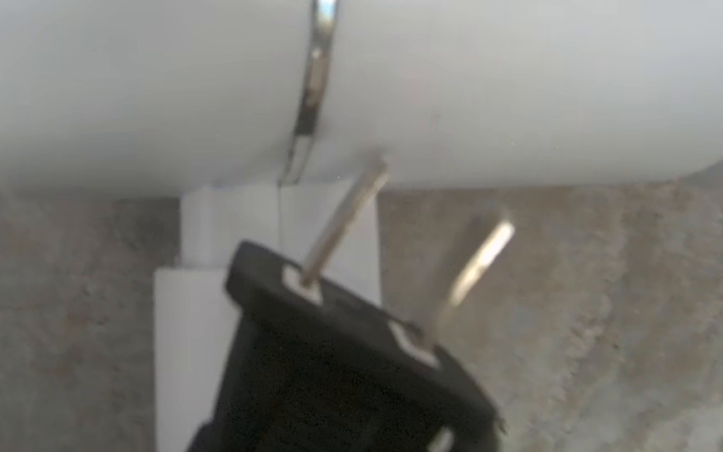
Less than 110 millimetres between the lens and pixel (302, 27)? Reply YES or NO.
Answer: YES.
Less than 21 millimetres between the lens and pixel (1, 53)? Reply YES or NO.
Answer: NO.
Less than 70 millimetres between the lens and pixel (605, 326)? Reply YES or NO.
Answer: NO.
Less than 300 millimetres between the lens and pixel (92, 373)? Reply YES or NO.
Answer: YES.
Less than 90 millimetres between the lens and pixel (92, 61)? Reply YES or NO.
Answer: YES.
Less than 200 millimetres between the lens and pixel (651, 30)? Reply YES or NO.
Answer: YES.
